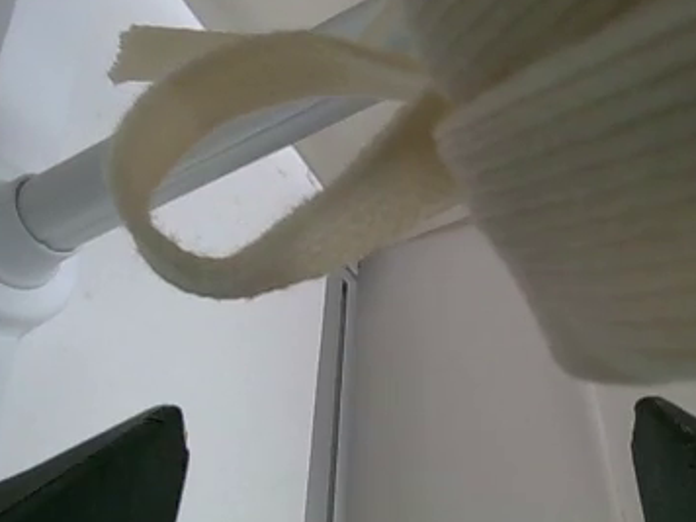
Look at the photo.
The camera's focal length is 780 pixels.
- closest to cam between the point at [550, 390] and the point at [92, 456]?
- the point at [92, 456]
- Checking: how far is the point at [227, 468] from my camera right now?
- 35.8 centimeters
- distance camera the point at [401, 415]
- 50.9 centimeters
- Find which of the point at [196, 481] and the point at [53, 509] lies farther from the camera.
- the point at [196, 481]
- Estimate depth: the point at [313, 341].
- 48.1 centimeters
- What's the spatial distance between the point at [196, 481] and the point at [550, 390]?
- 22.7 centimeters
